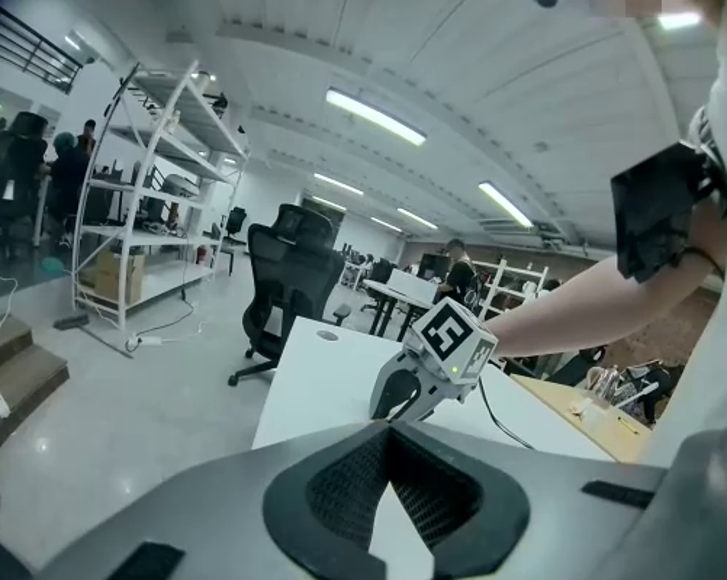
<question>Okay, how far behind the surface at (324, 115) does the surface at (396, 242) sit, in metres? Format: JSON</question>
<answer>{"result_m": 2.92}</answer>
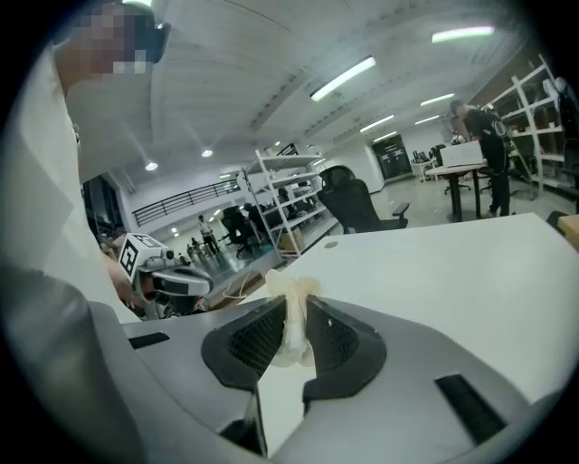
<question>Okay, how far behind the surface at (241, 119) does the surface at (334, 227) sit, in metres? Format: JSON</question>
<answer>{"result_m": 1.23}</answer>
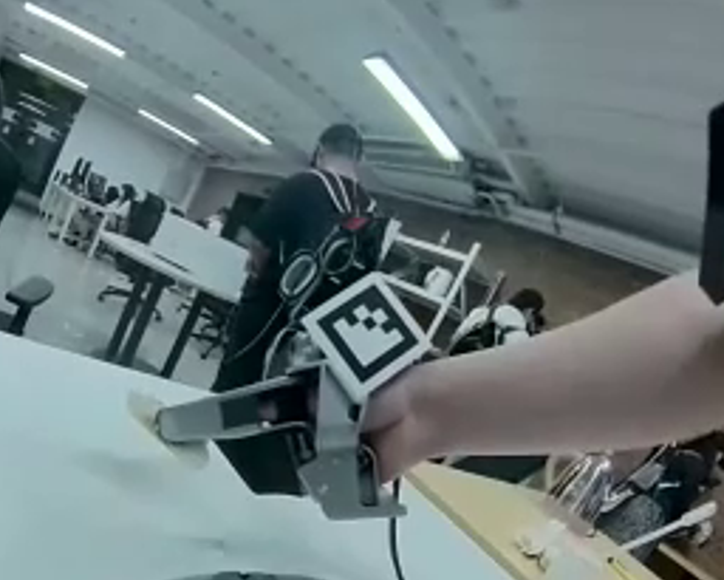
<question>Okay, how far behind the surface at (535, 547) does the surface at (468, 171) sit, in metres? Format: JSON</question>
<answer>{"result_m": 3.68}</answer>
